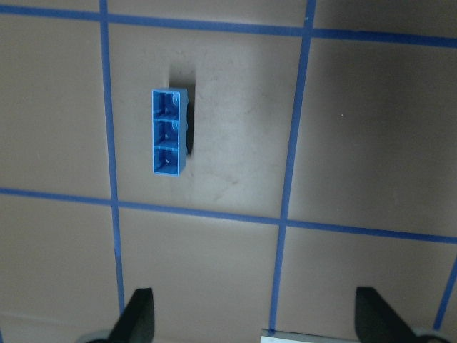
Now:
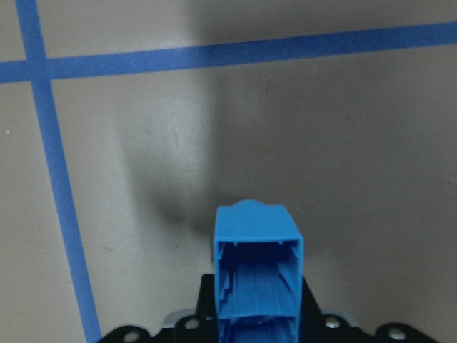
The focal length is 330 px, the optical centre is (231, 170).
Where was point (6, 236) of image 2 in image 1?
[94, 130]
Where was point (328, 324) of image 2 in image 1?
on the gripper
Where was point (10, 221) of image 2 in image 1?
[96, 123]
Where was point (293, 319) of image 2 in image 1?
on the gripper
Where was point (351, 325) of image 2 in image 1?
on the gripper
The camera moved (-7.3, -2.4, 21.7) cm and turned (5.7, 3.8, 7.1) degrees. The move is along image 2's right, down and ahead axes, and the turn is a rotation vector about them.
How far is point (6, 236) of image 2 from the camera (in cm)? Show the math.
In image 1: (94, 130)
Lens distortion: small
Without the rotation = (94, 130) rotated by (-5.7, -3.8, -7.1) degrees = (66, 181)
Shift in x = 66 - 6 = 60 px
Pixels from centre = 66 - 231 = -165 px
Depth = (focal length * move right - pixels from centre * move ahead) / shift = (330 * (-7.3) - (-165) * 21.7) / 60 = (-2409 - (-3580.5)) / 60 = 1171.5 / 60 = 19.5 cm
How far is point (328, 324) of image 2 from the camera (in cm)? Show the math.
In image 1: it moves with the camera, so can't triangulate
Depth ~ 11.1 cm
